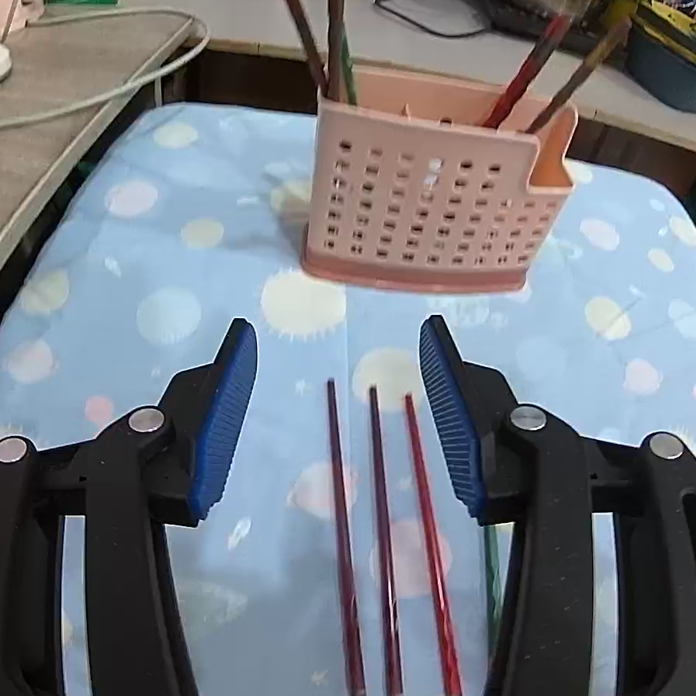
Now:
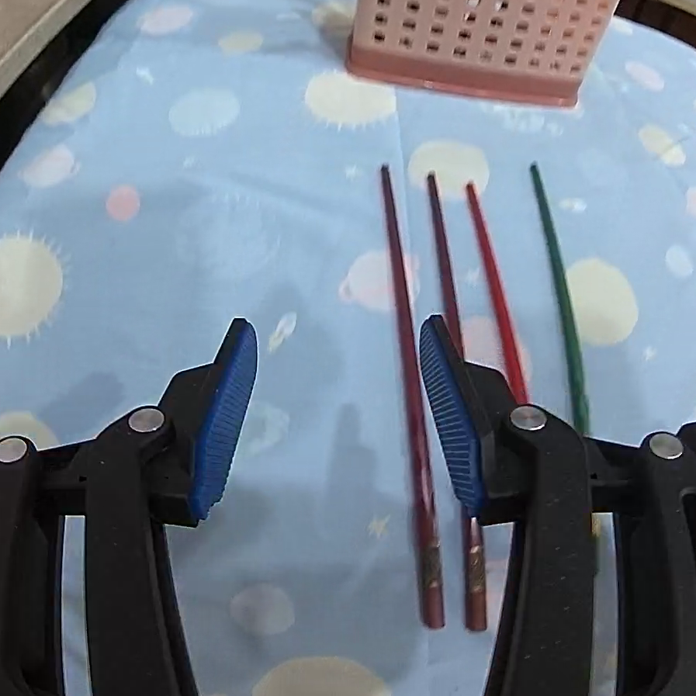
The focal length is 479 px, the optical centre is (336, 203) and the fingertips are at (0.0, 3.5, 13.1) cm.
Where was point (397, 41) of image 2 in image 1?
[348, 248]
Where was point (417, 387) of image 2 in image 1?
[350, 572]
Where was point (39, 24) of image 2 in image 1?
[12, 222]
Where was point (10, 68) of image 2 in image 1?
out of view
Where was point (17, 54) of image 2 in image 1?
out of view
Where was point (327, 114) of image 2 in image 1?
[280, 323]
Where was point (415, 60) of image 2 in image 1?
[365, 263]
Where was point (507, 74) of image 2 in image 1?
[455, 272]
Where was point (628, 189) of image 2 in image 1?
[565, 375]
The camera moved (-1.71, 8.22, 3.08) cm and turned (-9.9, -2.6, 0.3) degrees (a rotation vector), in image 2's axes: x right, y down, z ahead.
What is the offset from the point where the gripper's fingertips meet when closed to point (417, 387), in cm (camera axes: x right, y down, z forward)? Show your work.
In image 1: (350, 572)
Lens distortion: too large to triangulate
Depth by eye ≈ 19.6 cm
Right of the camera ≈ 3.5 cm
Down from the camera ≈ 8.1 cm
From the fingertips = (right, down, depth) - fingertips = (3.5, 8.1, 19.6) - (0.0, 3.5, 13.1) = (3.5, 4.6, 6.5) cm
Would the fingertips close on that exact spot? no
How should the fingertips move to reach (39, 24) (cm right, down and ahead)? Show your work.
In image 1: (12, 222)
Lens distortion: too large to triangulate
Depth by eye ≈ 24.8 cm
Right of the camera ≈ -19.0 cm
Down from the camera ≈ -11.5 cm
From the fingertips = (right, down, depth) - fingertips = (-19.0, -11.5, 24.8) - (0.0, 3.5, 13.1) = (-19.0, -15.0, 11.7) cm
Would the fingertips close on that exact spot? no
